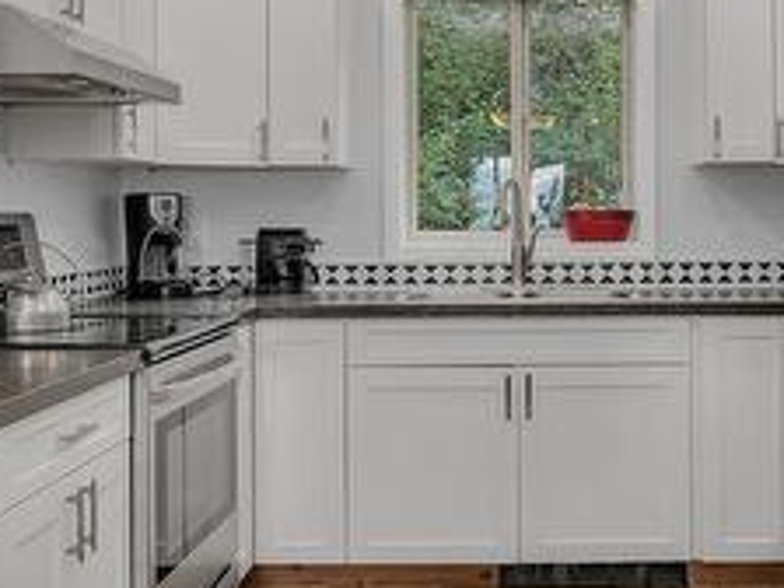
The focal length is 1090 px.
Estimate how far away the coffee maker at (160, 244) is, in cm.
366.6
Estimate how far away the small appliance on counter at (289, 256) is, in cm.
382.0
